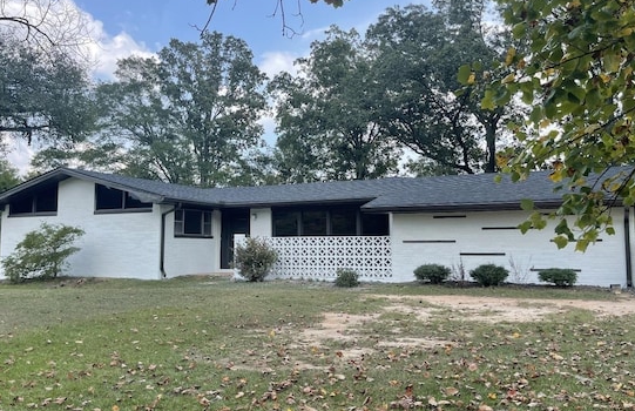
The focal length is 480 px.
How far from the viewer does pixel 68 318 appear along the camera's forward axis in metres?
7.90

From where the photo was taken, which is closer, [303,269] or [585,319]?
[585,319]

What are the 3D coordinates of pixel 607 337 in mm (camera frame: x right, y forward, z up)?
(3907, 6406, -1780)

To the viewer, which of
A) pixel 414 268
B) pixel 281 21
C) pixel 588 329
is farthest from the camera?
pixel 414 268

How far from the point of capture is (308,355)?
5.60m

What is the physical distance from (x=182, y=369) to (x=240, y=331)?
197cm

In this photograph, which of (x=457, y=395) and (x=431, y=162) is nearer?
(x=457, y=395)

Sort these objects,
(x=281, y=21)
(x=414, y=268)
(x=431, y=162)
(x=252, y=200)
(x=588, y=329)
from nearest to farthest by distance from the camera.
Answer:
(x=281, y=21) → (x=588, y=329) → (x=414, y=268) → (x=252, y=200) → (x=431, y=162)

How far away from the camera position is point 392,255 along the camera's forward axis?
47.8ft

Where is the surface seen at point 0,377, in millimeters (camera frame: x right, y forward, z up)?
(-3038, 4693, -1650)

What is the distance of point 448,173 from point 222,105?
56.7 feet

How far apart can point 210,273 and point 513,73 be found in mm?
16477

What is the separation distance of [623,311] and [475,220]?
533 cm

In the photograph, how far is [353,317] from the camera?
325 inches

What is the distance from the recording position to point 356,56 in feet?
104

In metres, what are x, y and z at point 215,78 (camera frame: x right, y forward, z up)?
(-7.50, 35.73, 9.36)

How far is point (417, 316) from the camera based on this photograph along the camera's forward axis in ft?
27.0

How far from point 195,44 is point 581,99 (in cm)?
3725

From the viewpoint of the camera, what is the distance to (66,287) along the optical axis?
1455 cm

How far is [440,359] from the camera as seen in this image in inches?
210

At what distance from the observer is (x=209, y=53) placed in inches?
1424

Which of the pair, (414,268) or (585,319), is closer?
(585,319)

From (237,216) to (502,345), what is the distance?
13.8 m
